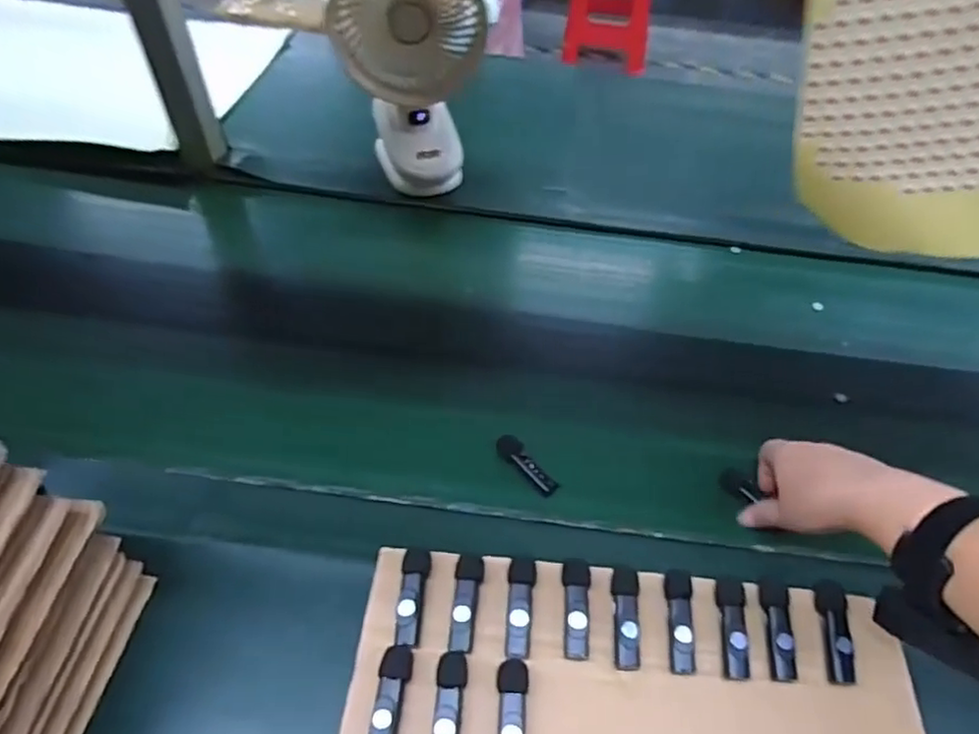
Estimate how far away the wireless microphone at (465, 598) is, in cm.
41.6
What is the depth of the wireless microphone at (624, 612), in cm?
41.8
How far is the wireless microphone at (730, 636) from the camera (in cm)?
41.7
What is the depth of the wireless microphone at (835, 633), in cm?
41.9
